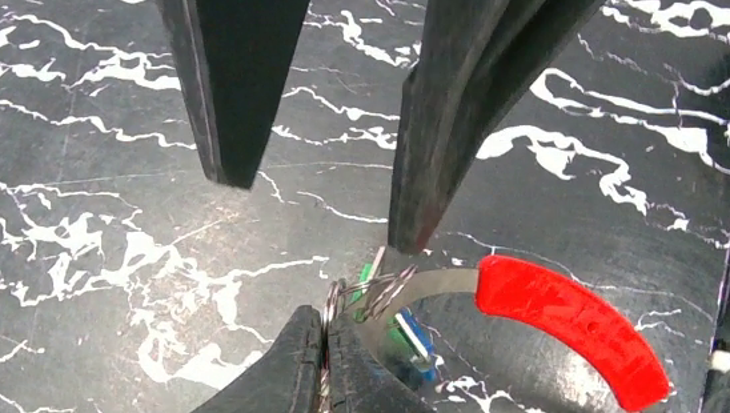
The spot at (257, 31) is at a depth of 12 centimetres.
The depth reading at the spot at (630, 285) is 24 centimetres.
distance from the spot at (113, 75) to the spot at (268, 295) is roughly 16 centimetres
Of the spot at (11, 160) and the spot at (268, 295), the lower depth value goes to the spot at (268, 295).
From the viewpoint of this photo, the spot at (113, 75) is 32 centimetres away.
